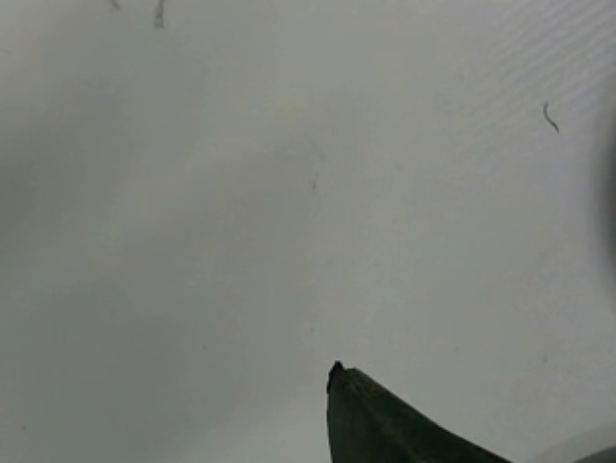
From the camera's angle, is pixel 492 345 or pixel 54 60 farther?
pixel 492 345

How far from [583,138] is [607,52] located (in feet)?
0.08

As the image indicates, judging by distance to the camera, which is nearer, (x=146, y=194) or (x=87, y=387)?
(x=146, y=194)

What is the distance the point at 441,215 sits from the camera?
25.3cm

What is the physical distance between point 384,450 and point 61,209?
0.562 ft

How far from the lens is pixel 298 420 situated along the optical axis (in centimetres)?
27.7

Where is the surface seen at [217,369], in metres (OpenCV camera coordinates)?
(-0.032, 0.049, 0.270)

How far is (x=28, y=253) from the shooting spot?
0.26 m

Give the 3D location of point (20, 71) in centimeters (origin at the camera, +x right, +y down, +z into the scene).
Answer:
(-9.0, -5.0, 23.6)

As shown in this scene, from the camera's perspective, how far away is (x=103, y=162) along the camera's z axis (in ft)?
0.81

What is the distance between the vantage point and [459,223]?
0.832ft

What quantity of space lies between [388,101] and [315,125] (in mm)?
23

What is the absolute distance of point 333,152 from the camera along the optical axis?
24.6 cm

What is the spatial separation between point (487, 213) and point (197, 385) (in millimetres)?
114

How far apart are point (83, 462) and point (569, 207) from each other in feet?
0.63

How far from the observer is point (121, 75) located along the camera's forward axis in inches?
9.33

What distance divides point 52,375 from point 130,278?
50 mm

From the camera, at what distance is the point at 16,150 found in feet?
0.80

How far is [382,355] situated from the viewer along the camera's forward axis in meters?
0.27

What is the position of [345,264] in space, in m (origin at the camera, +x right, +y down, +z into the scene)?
(0.011, 0.011, 0.258)
